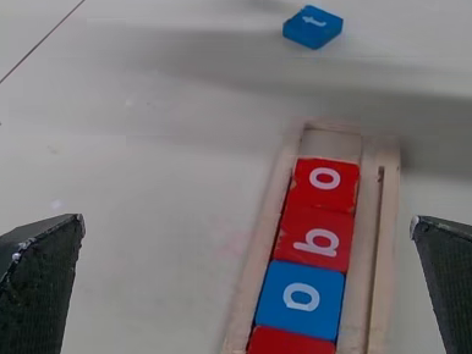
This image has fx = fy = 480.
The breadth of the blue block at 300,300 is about 30 millimeters.
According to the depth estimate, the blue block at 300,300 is 183 millimeters from the camera.
